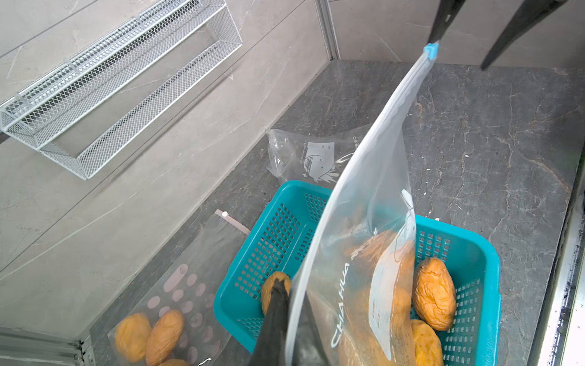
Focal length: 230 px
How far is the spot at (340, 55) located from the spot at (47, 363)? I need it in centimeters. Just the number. 122.2
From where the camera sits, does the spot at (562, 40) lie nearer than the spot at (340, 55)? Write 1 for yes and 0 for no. 1
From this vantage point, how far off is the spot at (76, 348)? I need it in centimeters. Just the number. 59.6
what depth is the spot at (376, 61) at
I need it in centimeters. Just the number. 78.5
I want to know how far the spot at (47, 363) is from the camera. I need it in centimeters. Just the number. 55.0
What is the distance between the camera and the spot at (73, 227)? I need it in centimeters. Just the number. 52.9
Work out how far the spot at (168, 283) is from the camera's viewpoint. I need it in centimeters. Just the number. 56.9
